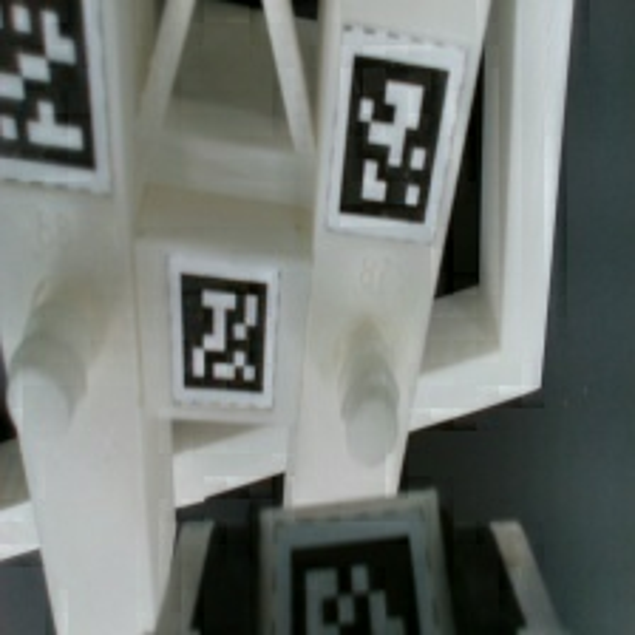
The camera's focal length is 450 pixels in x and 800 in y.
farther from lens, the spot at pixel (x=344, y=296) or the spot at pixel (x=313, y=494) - The spot at pixel (x=313, y=494).
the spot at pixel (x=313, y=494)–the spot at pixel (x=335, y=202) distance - 5cm.
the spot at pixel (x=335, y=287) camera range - 11cm.
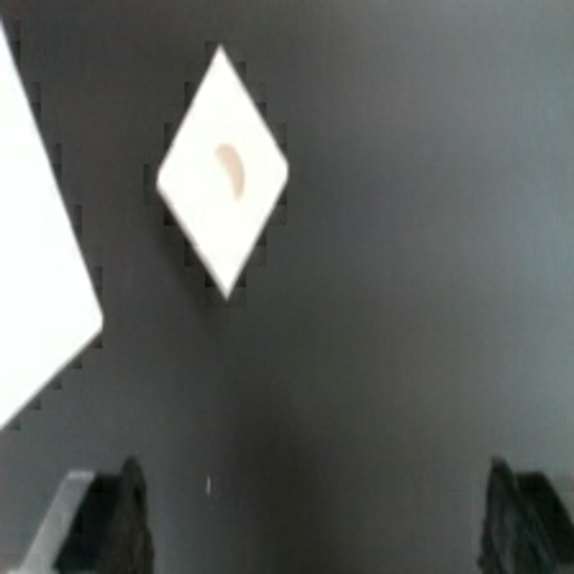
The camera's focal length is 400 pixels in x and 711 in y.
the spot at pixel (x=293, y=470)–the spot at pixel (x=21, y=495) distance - 12cm.
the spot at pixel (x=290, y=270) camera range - 17cm.
